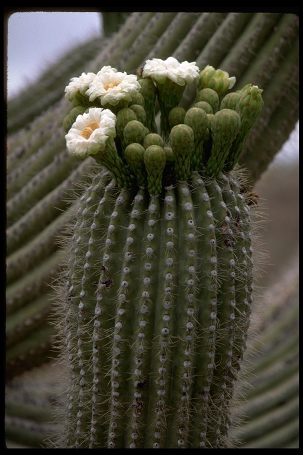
Please give distance of the open flower near (x=171, y=70) from the cluster of buds near (x=177, y=131). I need it in m. Leave out the unit.
0.12

Give me the range from the camera to the green bud near (x=247, y=120). I need it in m. Leave out the unit.
1.31

What's the range from the camera to the open flower near (x=171, y=70)? I need it in m. Leave out the unit.
1.29

At what distance from the camera does the cluster of buds near (x=177, y=131) appear? I need it in m. Leave out the unit.
1.25

Now find how far the green bud near (x=247, y=120) is from point (x=233, y=356). I need it in m. Leave out the unit.
0.41

